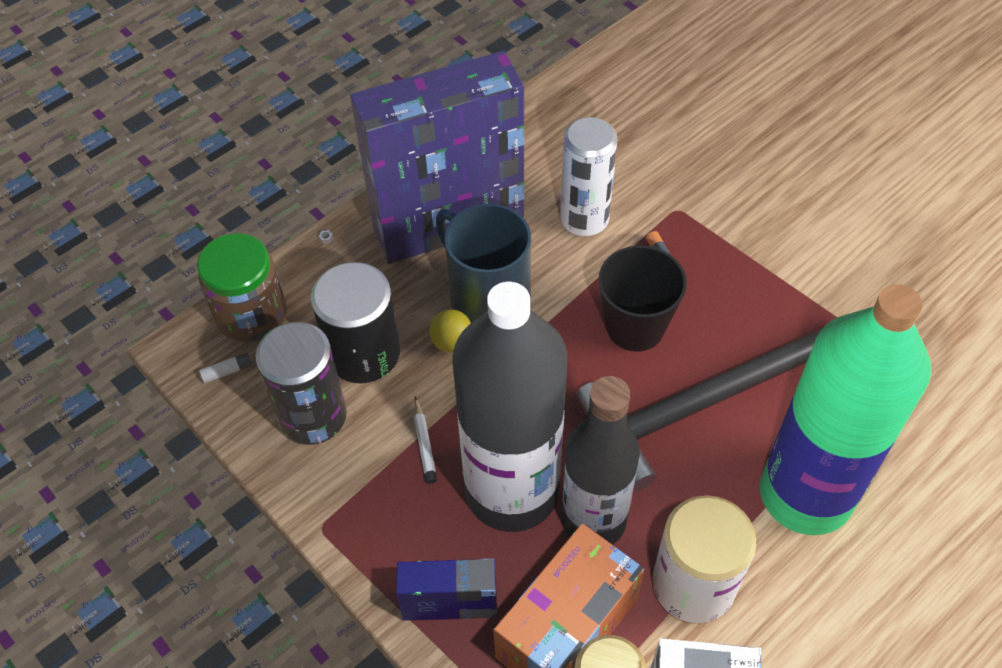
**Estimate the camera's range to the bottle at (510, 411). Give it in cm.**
85.4 cm

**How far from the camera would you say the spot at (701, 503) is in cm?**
93.8 cm

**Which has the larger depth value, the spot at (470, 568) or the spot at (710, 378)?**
the spot at (710, 378)

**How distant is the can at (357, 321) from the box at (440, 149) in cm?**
18.9 cm

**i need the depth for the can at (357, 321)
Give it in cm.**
104.3 cm

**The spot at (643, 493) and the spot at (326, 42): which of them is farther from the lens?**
the spot at (326, 42)

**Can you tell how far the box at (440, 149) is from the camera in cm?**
109.6 cm

